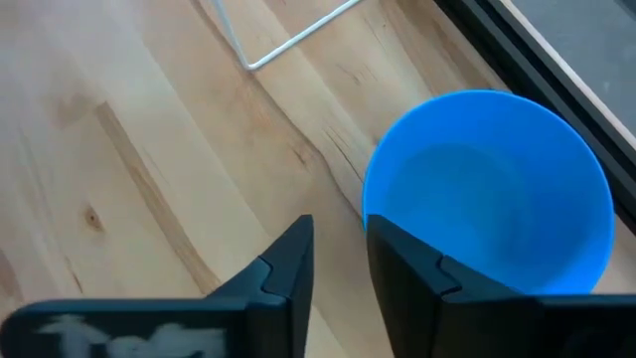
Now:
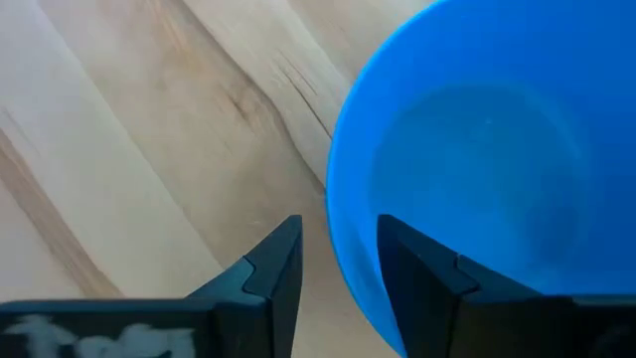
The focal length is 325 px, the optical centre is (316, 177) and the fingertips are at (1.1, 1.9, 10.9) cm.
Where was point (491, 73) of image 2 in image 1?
[465, 140]
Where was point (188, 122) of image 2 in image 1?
[266, 166]
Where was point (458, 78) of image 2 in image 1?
[444, 143]
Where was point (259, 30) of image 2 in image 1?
[314, 111]
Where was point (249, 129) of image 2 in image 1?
[307, 172]
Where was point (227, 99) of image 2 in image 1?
[292, 152]
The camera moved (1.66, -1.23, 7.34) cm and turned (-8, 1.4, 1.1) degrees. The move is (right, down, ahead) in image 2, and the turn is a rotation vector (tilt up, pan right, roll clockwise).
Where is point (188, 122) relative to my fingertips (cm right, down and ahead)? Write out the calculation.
Same point in image 1: (266, 166)
Lens distortion: small
Without the rotation = (266, 166) rotated by (8, -1.4, -1.1) degrees = (256, 121)
Disparity in x = 256 - 188 = 68 px
Pixels from centre = 256 - 316 = -60 px
Depth = (focal length * move right - pixels from centre * move ahead) / disparity = (325 * 1.66 - (-60) * 7.34) / 68 = (539.5 - (-440.4)) / 68 = 979.9 / 68 = 14.4 cm
Right of the camera = (x - centre x) * depth / focal length = (188 - 316) * 14.4 / 325 = -5.7 cm
Down from the camera = (y - centre y) * depth / focal length = (122 - 177) * 14.4 / 325 = -2.4 cm
From the fingertips = (right, down, depth) - fingertips = (-5.7, -2.4, 14.4) - (1.1, 1.9, 10.9) = (-6.8, -4.3, 3.5) cm
If I closed now, would that point be between the fingertips? no
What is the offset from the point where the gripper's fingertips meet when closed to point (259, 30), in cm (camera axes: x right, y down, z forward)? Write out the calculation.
Same point in image 1: (314, 111)
Lens distortion: small
Without the rotation = (314, 111) rotated by (8, -1.4, -1.1) degrees = (304, 62)
Disparity in x = 304 - 259 = 45 px
Pixels from centre = 304 - 316 = -12 px
Depth = (focal length * move right - pixels from centre * move ahead) / disparity = (325 * 1.66 - (-12) * 7.34) / 45 = (539.5 - (-88.08)) / 45 = 627.58 / 45 = 13.9 cm
Right of the camera = (x - centre x) * depth / focal length = (259 - 316) * 13.9 / 325 = -2.4 cm
Down from the camera = (y - centre y) * depth / focal length = (30 - 177) * 13.9 / 325 = -6.3 cm
From the fingertips = (right, down, depth) - fingertips = (-2.4, -6.3, 13.9) - (1.1, 1.9, 10.9) = (-3.5, -8.2, 3.0) cm
If I closed now, would that point be between the fingertips? no
